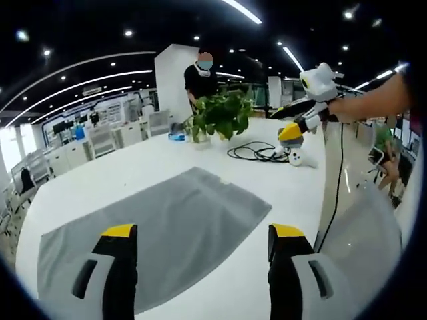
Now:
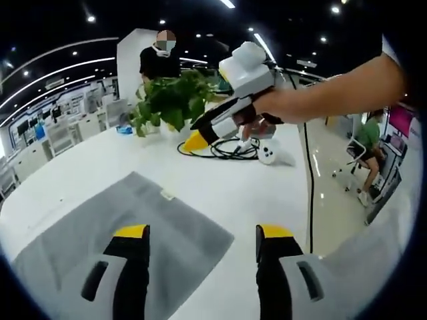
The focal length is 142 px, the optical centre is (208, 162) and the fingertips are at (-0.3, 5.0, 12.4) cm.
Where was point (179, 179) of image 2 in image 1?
[231, 172]
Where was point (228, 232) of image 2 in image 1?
[268, 203]
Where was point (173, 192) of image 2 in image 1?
[228, 180]
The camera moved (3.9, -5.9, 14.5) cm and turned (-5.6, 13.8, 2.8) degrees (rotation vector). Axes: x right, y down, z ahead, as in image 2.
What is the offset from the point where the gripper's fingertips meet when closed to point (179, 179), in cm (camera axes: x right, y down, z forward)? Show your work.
Match in image 1: (231, 172)
Lens distortion: small
With the camera's turn undone = (231, 172) rotated by (5.6, -13.8, -2.8) degrees = (197, 158)
Disparity in y = 158 - 179 = -21 px
Pixels from centre = 158 - 162 = -4 px
Depth = (focal length × move down - pixels from centre × move ahead) / disparity = (142 × (-5.9) - (-4) × 14.5) / (-21) = (-837.8 - (-58)) / (-21) = -779.8 / (-21) = 37.1 cm
Right of the camera ≈ -7.8 cm
Down from the camera ≈ 4.3 cm
From the fingertips = (right, down, depth) - fingertips = (-7.8, 4.3, 37.1) - (-0.3, 5.0, 12.4) = (-7.5, -0.7, 24.7) cm
If I closed now, would that point be between the fingertips? no
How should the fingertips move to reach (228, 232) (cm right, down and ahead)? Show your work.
Match in image 1: (268, 203)
Lens distortion: small
With the camera's turn undone = (268, 203) rotated by (5.6, -13.8, -2.8) degrees = (231, 184)
Disparity in y = 184 - 232 = -48 px
Pixels from centre = 184 - 162 = 22 px
Depth = (focal length × move down - pixels from centre × move ahead) / disparity = (142 × (-5.9) - 22 × 14.5) / (-48) = (-837.8 - 319) / (-48) = -1156.8 / (-48) = 24.1 cm
Right of the camera ≈ 3.8 cm
Down from the camera ≈ 13.0 cm
From the fingertips = (right, down, depth) - fingertips = (3.8, 13.0, 24.1) - (-0.3, 5.0, 12.4) = (4.1, 8.0, 11.7) cm
If I closed now, would that point be between the fingertips? no
